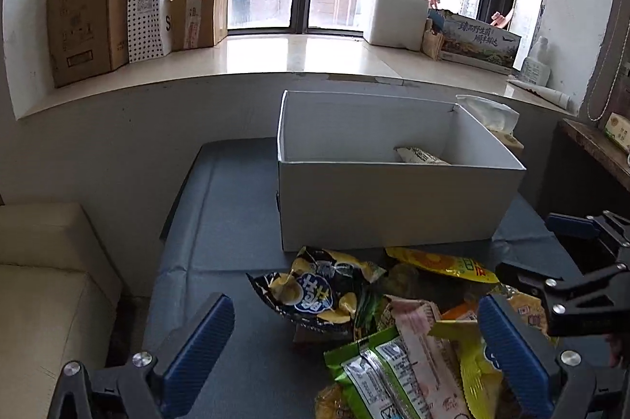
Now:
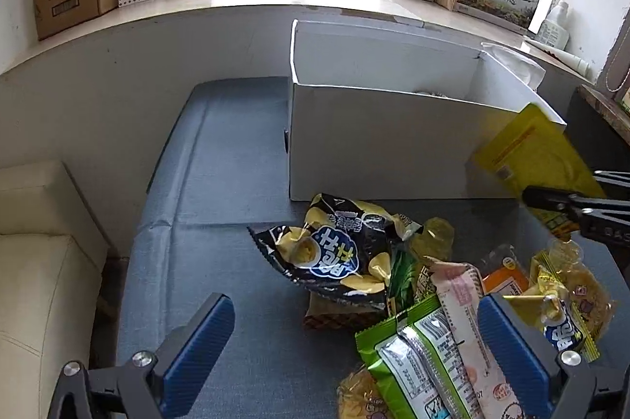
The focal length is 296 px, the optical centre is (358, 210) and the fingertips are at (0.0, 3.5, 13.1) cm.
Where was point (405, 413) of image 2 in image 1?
[364, 416]
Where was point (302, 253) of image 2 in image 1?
[289, 294]
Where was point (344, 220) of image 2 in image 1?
[322, 267]
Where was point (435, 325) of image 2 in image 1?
[393, 349]
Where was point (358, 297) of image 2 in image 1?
[329, 327]
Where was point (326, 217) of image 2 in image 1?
[308, 265]
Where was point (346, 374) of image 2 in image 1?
[322, 387]
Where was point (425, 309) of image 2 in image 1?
[384, 336]
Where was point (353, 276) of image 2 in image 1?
[328, 311]
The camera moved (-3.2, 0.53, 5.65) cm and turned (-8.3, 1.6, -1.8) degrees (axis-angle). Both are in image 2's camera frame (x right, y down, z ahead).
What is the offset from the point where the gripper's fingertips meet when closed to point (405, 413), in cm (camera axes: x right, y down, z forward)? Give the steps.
In image 1: (364, 416)
Lens distortion: too large to triangulate
Estimated depth ≈ 14.0 cm
Right of the camera ≈ 2.7 cm
Down from the camera ≈ 11.7 cm
From the fingertips = (right, down, depth) − fingertips = (2.7, 11.7, 14.0) − (0.0, 3.5, 13.1) = (2.7, 8.2, 0.9) cm
Would closing now pinch that exact spot? no
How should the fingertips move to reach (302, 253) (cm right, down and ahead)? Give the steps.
In image 1: (289, 294)
Lens distortion: too large to triangulate
Estimated depth ≈ 19.8 cm
Right of the camera = (x − centre x) × depth ÷ focal length = (302 − 358) × 19.8 ÷ 296 = -3.7 cm
Down from the camera = (y − centre y) × depth ÷ focal length = (253 − 210) × 19.8 ÷ 296 = 2.9 cm
From the fingertips = (right, down, depth) − fingertips = (-3.7, 2.9, 19.8) − (0.0, 3.5, 13.1) = (-3.7, -0.6, 6.7) cm
Would closing now pinch that exact spot? no
